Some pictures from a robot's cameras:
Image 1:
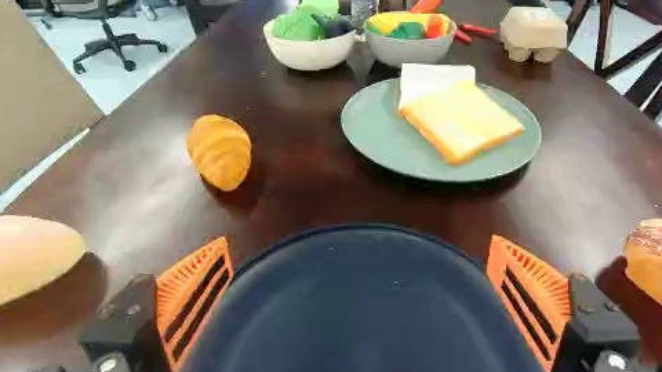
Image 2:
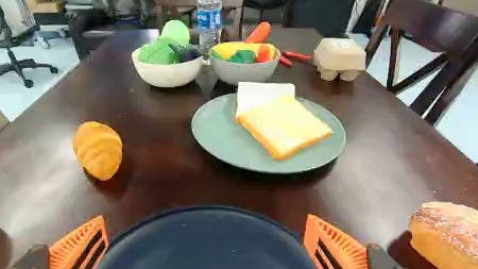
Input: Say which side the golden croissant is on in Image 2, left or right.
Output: Left
